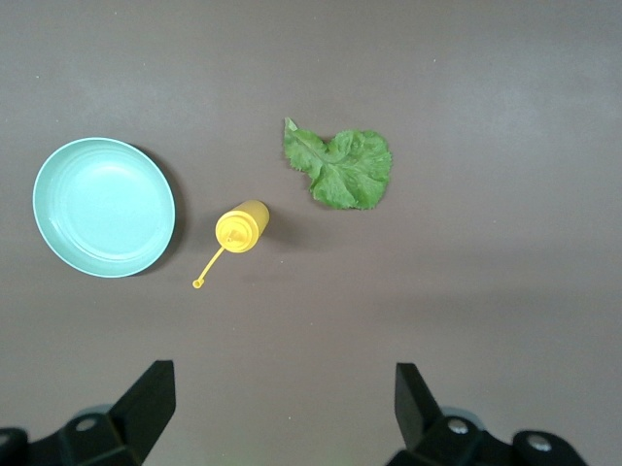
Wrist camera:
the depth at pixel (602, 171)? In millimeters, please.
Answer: 539 millimeters
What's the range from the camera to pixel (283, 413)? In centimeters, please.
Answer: 61.9 centimeters
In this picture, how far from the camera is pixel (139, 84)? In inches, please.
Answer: 20.3 inches
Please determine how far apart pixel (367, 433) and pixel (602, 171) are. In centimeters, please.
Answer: 54.3 centimeters
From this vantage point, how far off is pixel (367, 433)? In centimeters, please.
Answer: 62.6 centimeters
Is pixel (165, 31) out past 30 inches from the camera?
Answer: nope
